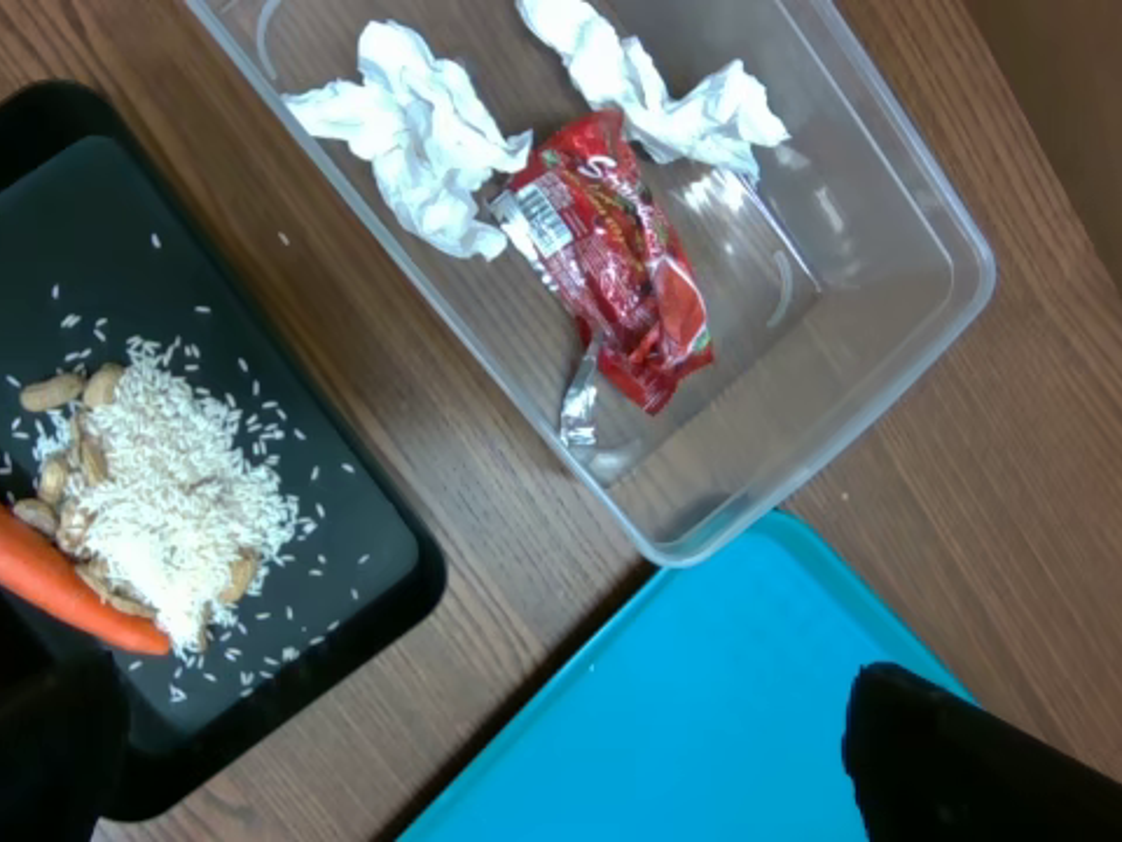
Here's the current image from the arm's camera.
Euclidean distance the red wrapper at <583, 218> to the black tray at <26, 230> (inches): 9.7
